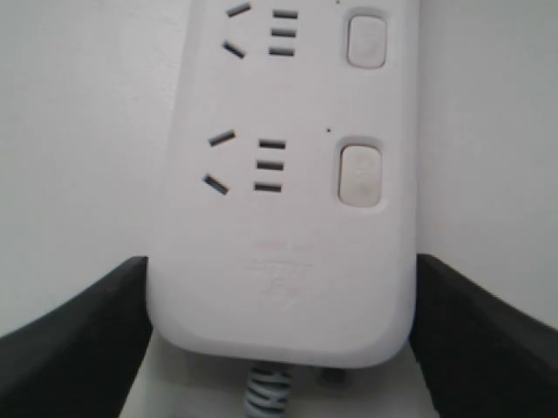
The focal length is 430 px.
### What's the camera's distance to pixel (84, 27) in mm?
Approx. 162 millimeters.

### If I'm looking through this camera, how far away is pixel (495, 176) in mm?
Approx. 148 millimeters.

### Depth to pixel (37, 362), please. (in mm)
Approx. 69 millimeters.

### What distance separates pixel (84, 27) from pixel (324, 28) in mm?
Approx. 93 millimeters.

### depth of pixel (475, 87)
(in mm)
Approx. 156 millimeters.

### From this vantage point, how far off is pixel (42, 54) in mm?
Approx. 159 millimeters.

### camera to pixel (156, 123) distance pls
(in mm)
Approx. 152 millimeters.

